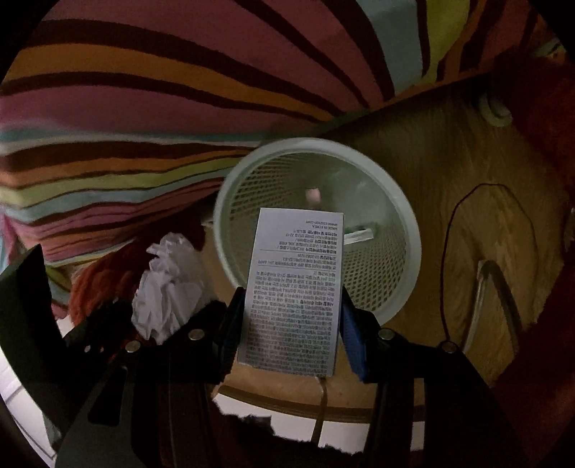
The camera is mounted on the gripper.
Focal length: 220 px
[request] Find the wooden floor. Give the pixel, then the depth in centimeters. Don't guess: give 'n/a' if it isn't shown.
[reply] [467, 173], 31 cm
